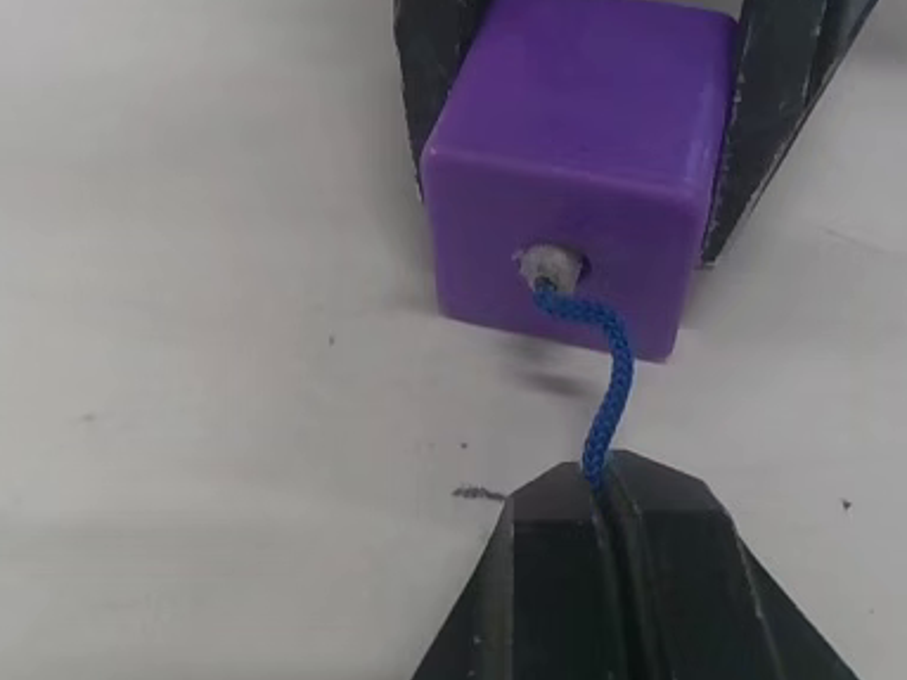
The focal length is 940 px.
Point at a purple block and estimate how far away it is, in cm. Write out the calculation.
Pixel: (579, 131)
Opposite edges: (435, 135), (708, 191)
Apparent span = sqrt((708 - 435)^2 + (191 - 135)^2) = 279 px
Real span: about 2.7 cm
Depth = focal length * real span / apparent span = 940 * 2.7 / 279 = 9.1 cm
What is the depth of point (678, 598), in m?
0.07
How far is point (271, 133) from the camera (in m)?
0.13
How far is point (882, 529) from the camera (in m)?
0.10
